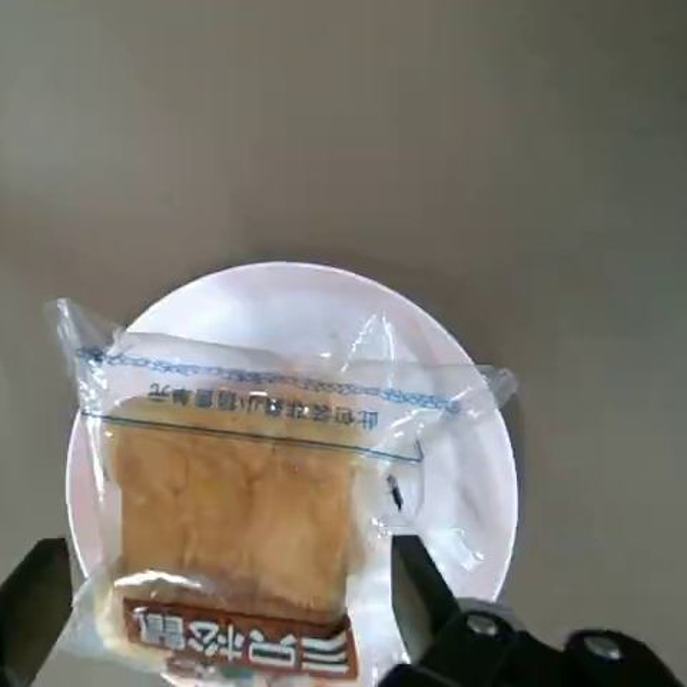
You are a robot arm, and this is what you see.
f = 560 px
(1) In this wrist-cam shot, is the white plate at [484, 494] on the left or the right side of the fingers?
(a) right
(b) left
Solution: a
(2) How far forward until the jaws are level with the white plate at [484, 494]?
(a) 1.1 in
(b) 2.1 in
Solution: b
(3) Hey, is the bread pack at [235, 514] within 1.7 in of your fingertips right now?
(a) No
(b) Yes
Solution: b
